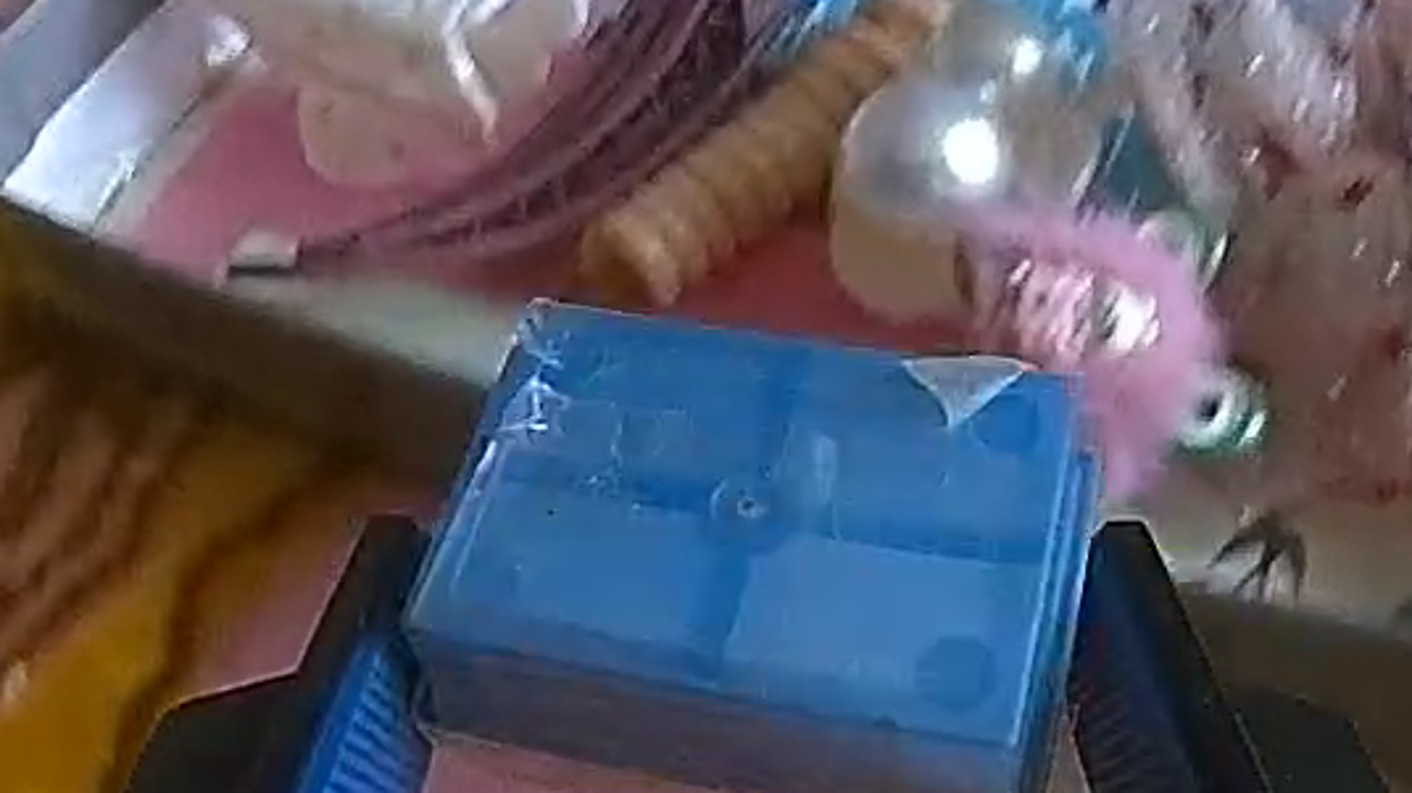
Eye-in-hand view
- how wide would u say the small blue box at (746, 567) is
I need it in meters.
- roughly 0.041 m
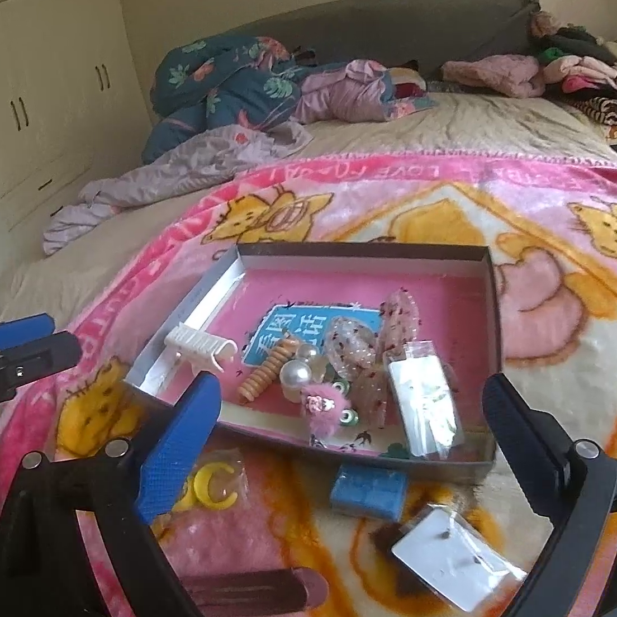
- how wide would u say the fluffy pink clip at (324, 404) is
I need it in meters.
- roughly 0.029 m
